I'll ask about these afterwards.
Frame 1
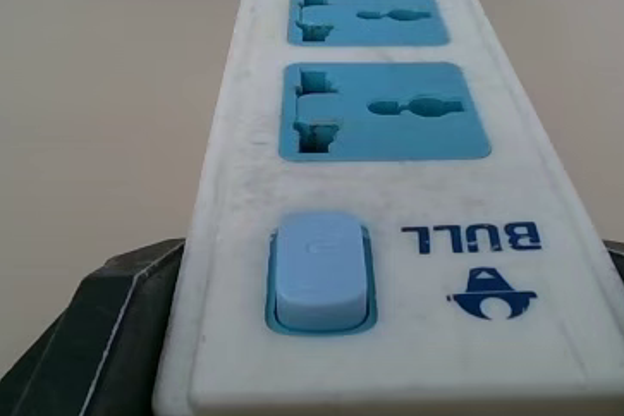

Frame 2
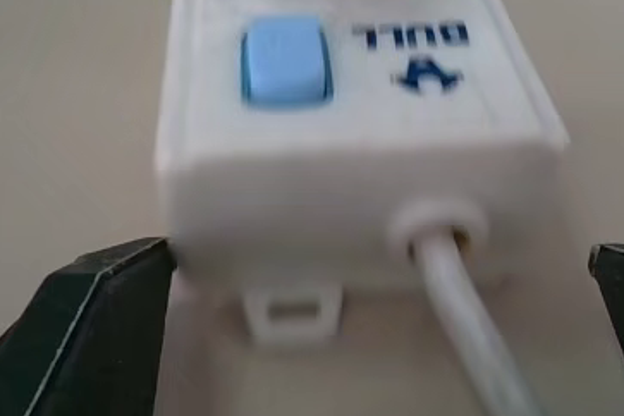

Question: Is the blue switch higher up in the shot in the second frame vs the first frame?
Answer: Yes.

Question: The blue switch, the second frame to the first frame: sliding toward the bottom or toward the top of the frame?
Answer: Toward the bottom.

